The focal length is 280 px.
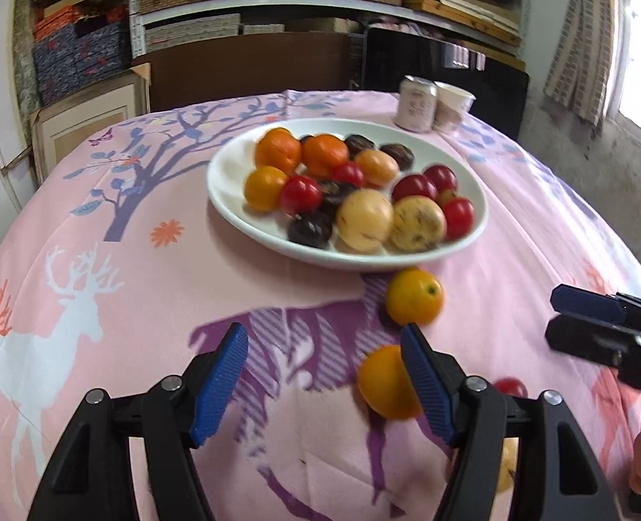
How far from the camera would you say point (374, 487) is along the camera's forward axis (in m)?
0.101

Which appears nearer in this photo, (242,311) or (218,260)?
(242,311)

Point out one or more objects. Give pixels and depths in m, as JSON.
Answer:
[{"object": "orange fruit", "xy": [385, 388], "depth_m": 0.116}, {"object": "white plate", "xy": [236, 175], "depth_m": 0.247}, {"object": "counter", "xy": [236, 276], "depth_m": 0.187}]

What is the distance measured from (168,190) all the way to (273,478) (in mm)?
270

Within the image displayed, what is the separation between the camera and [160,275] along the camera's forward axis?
0.183 m

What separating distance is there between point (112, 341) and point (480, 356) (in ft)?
0.781

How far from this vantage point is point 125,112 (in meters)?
0.784

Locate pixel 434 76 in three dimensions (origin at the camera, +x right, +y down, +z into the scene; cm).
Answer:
(48.5, -78.3, 94.4)

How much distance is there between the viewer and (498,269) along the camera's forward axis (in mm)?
205

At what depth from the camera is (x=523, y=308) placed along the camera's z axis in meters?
0.177

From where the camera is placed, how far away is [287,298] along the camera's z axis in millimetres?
179

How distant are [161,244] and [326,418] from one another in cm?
17.9

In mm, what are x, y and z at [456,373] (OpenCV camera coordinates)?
(44, 37, 79)

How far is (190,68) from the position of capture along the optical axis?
0.808 metres

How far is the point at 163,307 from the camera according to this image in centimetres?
16.5

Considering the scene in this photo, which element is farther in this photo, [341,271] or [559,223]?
[559,223]

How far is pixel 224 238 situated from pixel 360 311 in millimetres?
117

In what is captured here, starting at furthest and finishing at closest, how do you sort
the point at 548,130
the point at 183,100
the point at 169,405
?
1. the point at 548,130
2. the point at 183,100
3. the point at 169,405
